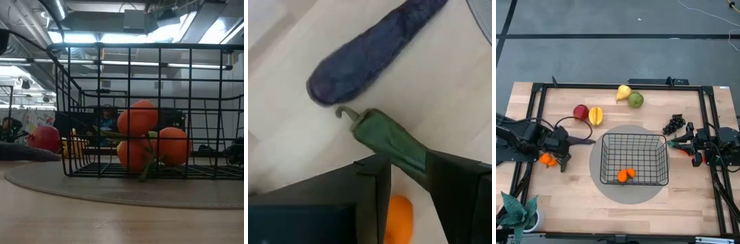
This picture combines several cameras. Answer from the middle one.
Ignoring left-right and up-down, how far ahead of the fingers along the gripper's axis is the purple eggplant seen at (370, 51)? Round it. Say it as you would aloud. Eleven centimetres
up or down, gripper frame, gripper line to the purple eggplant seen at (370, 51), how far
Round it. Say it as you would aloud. Up: five centimetres
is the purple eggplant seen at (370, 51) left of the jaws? Yes
